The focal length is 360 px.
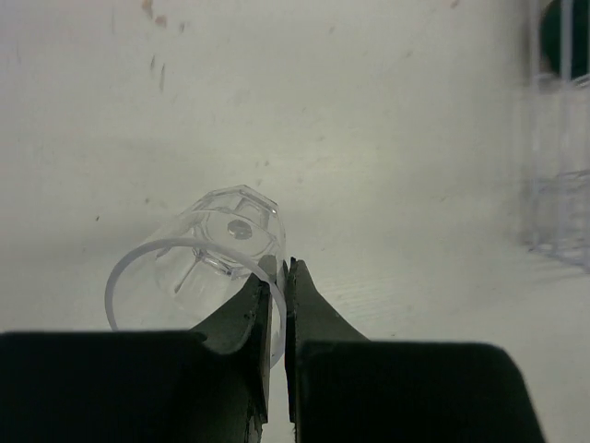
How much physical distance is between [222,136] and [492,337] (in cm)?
32.9

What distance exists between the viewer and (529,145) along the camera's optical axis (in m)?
0.36

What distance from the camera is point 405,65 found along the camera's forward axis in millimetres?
319

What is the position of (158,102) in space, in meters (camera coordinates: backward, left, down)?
(-0.264, 0.105, -0.090)

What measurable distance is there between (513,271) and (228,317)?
36.9 centimetres

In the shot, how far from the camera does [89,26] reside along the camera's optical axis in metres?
0.25

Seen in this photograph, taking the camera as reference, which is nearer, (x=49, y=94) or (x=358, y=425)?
(x=358, y=425)

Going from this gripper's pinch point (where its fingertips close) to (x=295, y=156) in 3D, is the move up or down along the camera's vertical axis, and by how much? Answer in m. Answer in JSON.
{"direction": "up", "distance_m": 0.080}

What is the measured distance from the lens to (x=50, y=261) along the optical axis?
0.25 metres

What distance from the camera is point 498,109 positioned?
1.149 ft

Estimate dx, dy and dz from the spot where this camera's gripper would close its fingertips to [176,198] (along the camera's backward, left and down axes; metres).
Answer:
(-0.124, 0.086, -0.044)

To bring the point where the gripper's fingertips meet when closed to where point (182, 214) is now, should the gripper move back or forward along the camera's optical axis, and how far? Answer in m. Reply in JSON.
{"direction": "forward", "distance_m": 0.108}

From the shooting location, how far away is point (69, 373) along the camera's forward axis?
32 mm

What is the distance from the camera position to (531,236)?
372 mm

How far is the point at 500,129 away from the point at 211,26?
28.3cm

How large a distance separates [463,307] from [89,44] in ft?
1.27

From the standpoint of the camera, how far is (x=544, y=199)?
1.227 feet

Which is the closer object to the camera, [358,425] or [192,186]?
[358,425]

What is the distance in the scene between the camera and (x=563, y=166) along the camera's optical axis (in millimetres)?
380

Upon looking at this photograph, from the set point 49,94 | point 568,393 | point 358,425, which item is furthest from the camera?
point 568,393

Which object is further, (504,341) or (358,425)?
(504,341)

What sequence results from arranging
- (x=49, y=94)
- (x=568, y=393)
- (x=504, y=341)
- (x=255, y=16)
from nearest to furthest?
(x=49, y=94)
(x=255, y=16)
(x=504, y=341)
(x=568, y=393)

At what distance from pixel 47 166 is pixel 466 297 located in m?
0.37

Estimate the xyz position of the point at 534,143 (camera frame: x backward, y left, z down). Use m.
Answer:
(-0.366, -0.240, -0.083)

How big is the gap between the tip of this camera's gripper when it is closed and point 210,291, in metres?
0.08

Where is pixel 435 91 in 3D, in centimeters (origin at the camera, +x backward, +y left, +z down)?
(-32.9, -12.4, -12.2)

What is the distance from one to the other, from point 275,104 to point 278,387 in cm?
23.5
